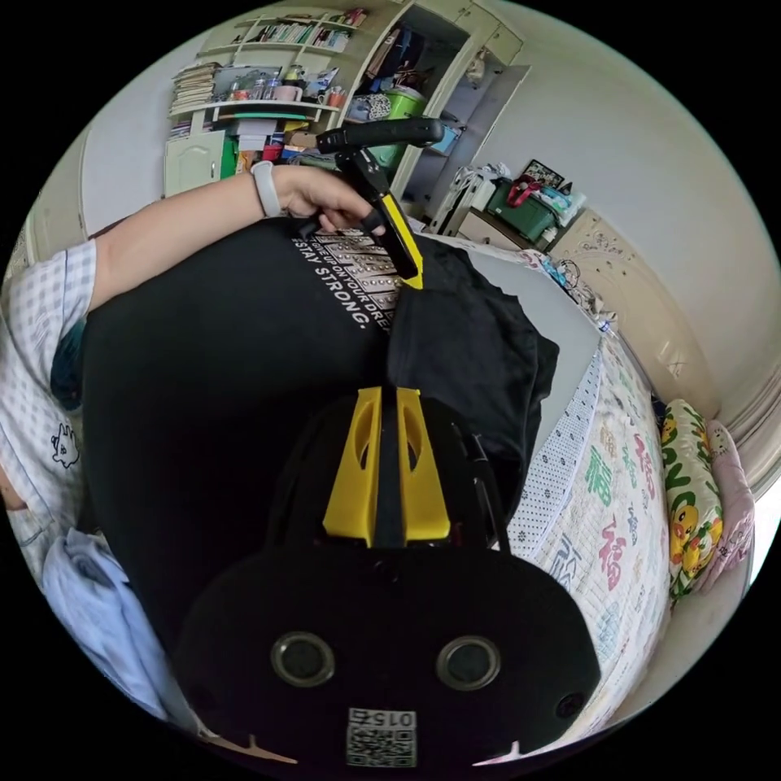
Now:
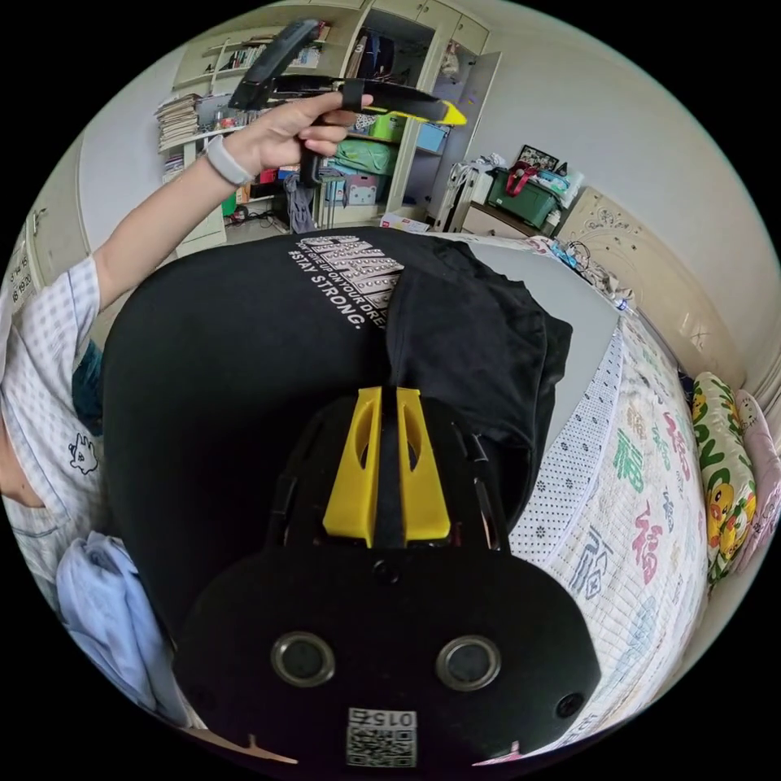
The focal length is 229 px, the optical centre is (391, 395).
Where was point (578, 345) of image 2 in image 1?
[563, 364]
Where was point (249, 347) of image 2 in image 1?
[249, 337]
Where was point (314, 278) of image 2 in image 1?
[318, 270]
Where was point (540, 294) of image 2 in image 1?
[530, 309]
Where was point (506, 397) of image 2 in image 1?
[498, 411]
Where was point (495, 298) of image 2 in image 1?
[491, 311]
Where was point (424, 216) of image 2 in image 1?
[420, 214]
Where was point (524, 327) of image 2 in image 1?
[518, 343]
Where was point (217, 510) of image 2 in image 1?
[215, 513]
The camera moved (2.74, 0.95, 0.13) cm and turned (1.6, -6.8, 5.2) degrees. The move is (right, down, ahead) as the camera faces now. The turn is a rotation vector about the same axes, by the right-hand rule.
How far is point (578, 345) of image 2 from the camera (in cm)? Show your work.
In image 1: (563, 364)
Lens distortion: too large to triangulate
Estimated depth ≈ 35.9 cm
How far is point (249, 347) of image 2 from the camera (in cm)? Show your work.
In image 1: (249, 337)
Lens distortion: too large to triangulate
Estimated depth ≈ 19.4 cm
